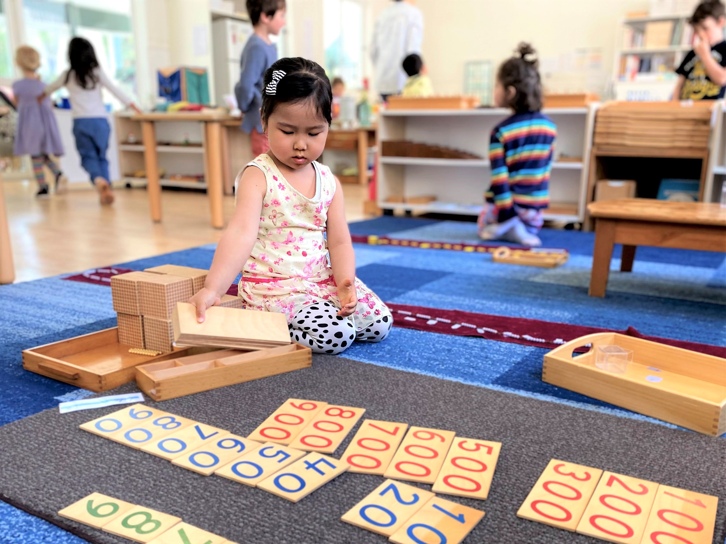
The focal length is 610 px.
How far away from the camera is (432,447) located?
103cm

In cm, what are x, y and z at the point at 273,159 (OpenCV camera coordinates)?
(-22, -28, 151)

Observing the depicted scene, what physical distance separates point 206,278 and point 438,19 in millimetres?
7071

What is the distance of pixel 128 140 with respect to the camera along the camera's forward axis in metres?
6.35

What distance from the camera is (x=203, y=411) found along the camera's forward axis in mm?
1163

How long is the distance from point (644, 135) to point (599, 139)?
0.77 ft

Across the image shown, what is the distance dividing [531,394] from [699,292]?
1263 mm

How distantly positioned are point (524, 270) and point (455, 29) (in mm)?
5816

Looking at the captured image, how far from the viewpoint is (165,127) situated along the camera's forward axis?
6168 mm

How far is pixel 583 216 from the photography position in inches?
142

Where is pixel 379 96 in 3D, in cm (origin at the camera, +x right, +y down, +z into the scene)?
(15, -156, 543)

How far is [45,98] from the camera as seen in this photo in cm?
520

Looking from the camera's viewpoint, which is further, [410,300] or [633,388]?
[410,300]

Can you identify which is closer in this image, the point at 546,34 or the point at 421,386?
the point at 421,386

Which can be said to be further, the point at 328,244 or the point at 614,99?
the point at 614,99

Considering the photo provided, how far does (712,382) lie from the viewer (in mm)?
1340

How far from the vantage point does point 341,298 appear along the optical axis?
1479 mm

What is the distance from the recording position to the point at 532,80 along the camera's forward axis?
10.00 feet

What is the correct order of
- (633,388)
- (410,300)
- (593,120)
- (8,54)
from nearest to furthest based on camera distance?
(633,388) → (410,300) → (593,120) → (8,54)

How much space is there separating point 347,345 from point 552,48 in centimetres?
644

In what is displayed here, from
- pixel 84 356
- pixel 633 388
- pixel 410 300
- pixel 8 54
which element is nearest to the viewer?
pixel 633 388

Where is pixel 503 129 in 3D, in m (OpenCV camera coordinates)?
(0.72, -0.73, 3.14)

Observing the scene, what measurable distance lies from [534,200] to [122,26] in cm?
574
